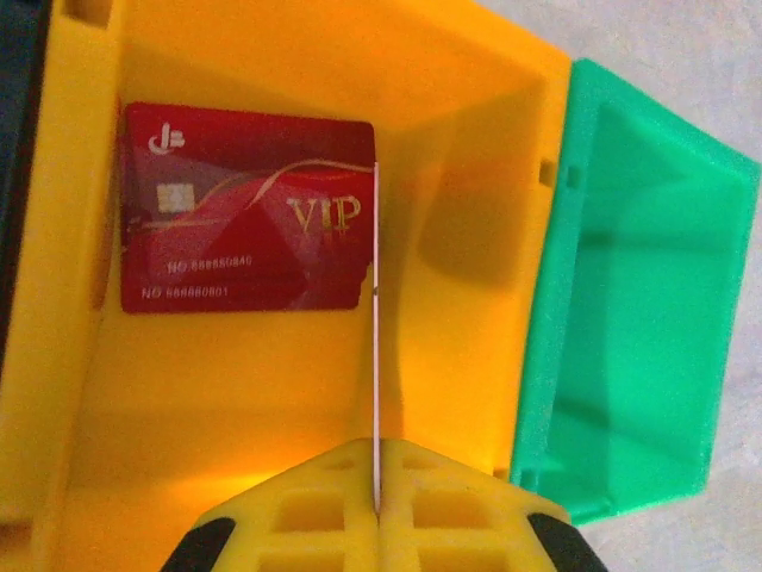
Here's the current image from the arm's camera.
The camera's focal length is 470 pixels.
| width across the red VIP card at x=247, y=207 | 85 mm |
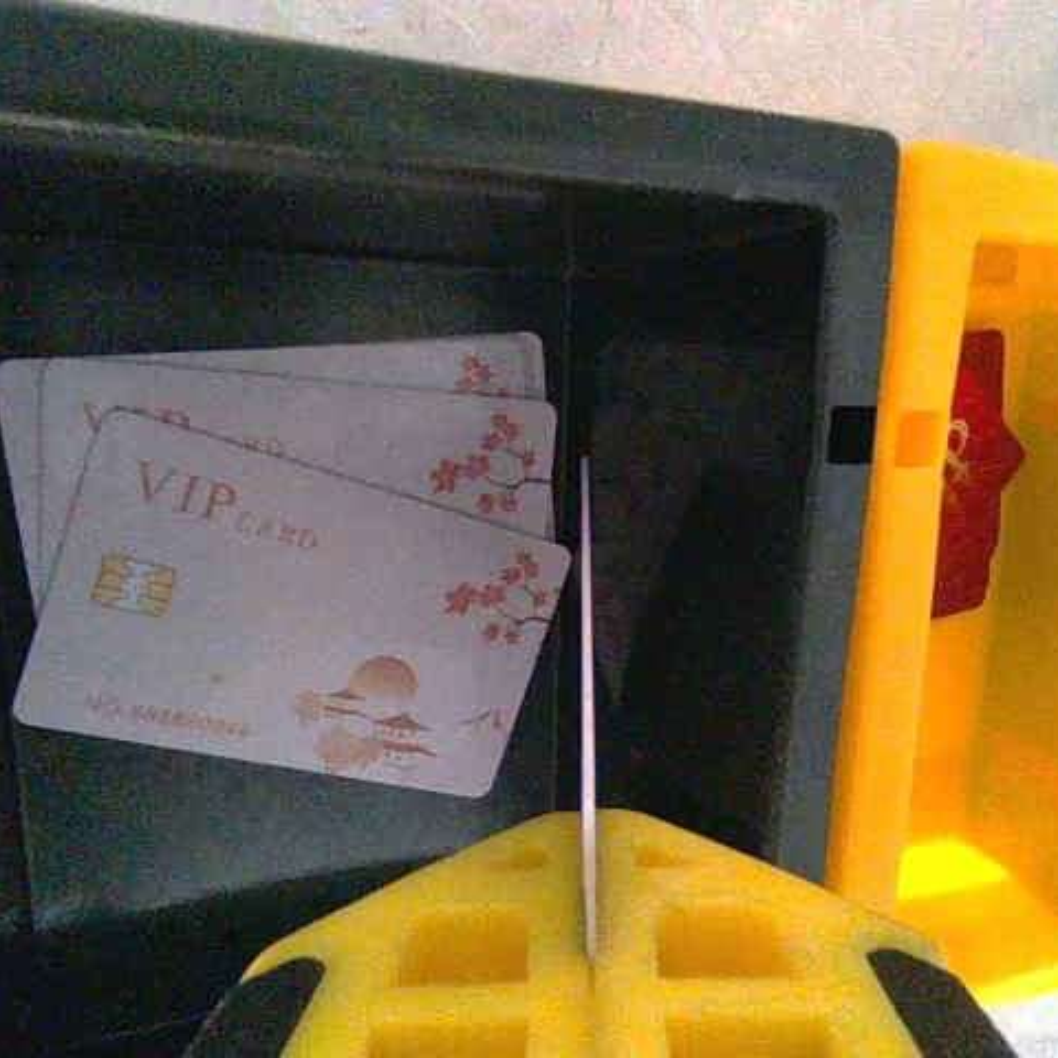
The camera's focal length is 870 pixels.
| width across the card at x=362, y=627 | 53 mm |
